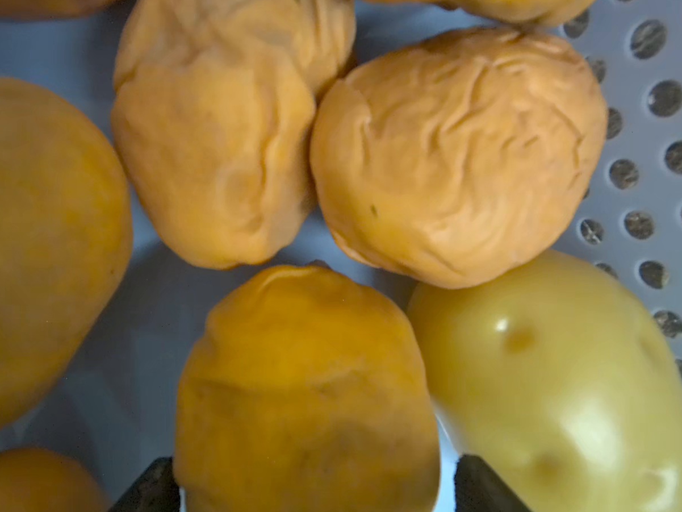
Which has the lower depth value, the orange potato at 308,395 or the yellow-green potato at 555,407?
the orange potato
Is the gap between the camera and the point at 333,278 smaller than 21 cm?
yep
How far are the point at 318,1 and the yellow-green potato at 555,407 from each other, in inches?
roughly 4.0 in
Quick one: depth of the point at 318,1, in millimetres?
roughly 81 mm
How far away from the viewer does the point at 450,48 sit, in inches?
roughly 3.2 in
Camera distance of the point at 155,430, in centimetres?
roughly 11.4 cm
